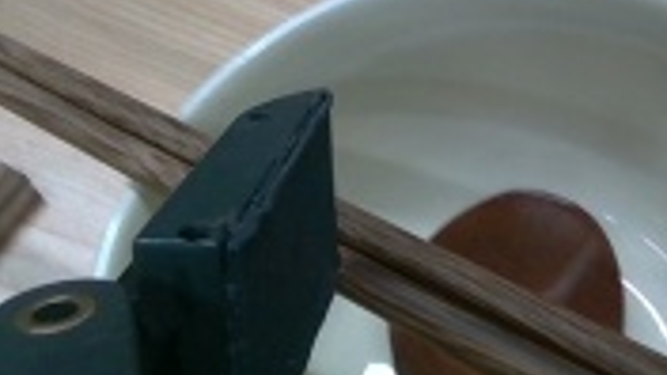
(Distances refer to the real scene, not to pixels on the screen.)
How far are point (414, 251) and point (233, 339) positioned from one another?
3.0 cm

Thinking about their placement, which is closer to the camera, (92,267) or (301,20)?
(301,20)

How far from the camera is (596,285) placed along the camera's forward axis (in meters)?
0.155

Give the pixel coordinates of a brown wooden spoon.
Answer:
[536, 244]

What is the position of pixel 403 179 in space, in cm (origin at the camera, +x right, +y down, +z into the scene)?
(1.5, -0.2, 17.0)

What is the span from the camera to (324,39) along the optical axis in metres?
0.144

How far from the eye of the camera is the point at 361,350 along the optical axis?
18.0cm

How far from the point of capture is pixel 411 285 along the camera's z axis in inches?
3.82

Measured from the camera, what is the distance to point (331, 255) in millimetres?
97

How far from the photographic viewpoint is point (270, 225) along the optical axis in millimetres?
78

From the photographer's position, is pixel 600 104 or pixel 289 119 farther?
pixel 600 104

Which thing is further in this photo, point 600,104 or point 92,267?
point 92,267

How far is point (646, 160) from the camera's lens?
0.524 ft

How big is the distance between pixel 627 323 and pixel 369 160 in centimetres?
6.3

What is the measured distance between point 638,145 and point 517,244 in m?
0.032

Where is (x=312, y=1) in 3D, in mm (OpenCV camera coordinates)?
(-5, -54, 238)

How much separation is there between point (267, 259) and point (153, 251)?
0.035 feet

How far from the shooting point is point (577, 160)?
0.169 meters
